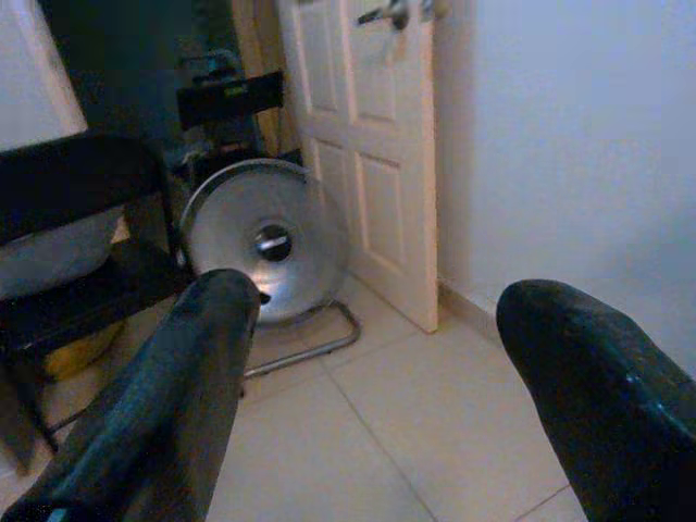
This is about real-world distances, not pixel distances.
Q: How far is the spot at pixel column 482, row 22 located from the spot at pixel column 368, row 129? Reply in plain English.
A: 38.5 cm
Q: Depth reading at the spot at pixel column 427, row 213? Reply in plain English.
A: 107.1 cm.
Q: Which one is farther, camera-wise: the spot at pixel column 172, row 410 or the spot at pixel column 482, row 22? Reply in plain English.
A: The spot at pixel column 482, row 22 lies farther out.
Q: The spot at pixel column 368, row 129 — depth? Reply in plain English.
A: The spot at pixel column 368, row 129 sits about 117.5 cm away.
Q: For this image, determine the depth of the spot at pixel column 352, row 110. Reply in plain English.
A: Roughly 121.1 cm.
